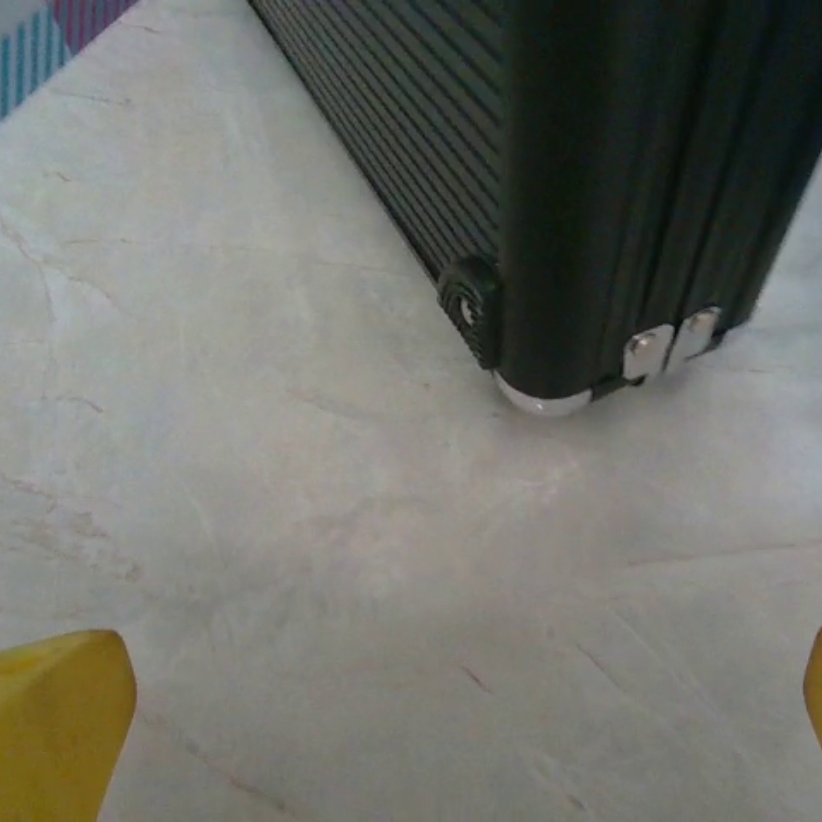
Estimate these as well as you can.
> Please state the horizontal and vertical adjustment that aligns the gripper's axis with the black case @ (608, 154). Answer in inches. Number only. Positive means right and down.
(0.8, -2.5)
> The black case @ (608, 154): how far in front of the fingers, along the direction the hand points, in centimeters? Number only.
3.7
